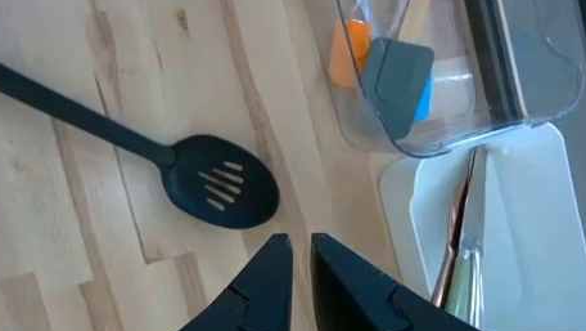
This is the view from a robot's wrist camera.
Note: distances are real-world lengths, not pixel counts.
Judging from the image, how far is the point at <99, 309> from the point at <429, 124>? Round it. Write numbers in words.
thirty-five centimetres
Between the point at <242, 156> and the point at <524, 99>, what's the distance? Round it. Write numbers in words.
twenty-nine centimetres
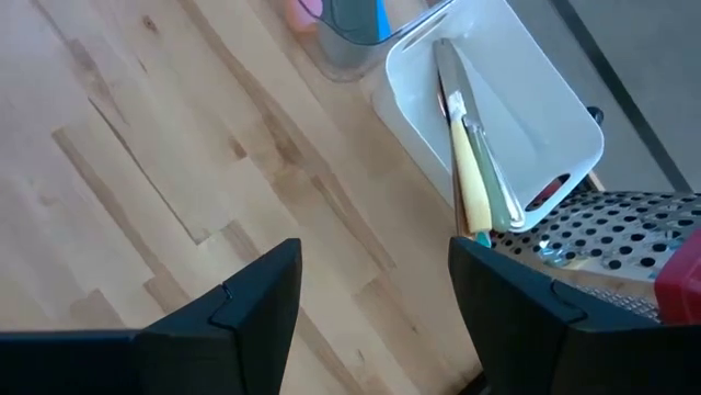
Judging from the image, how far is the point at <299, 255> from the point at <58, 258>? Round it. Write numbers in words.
thirty-two centimetres
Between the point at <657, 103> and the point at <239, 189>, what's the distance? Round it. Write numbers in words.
one hundred ninety-eight centimetres
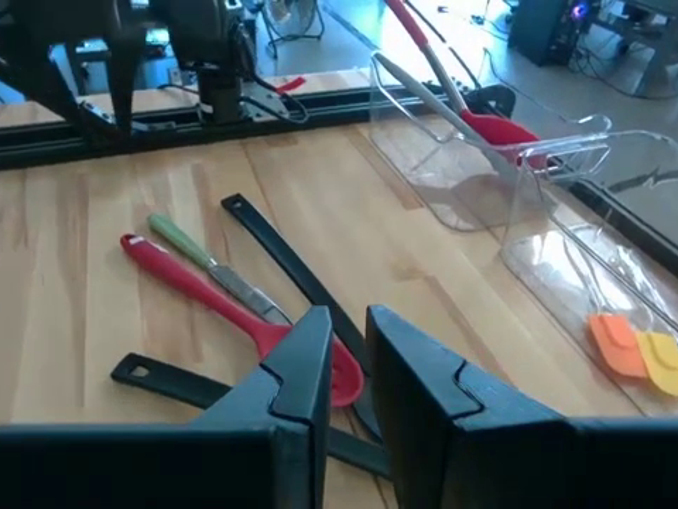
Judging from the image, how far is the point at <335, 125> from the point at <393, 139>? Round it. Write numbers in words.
eight centimetres
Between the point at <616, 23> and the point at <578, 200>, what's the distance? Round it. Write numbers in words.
three hundred forty-six centimetres
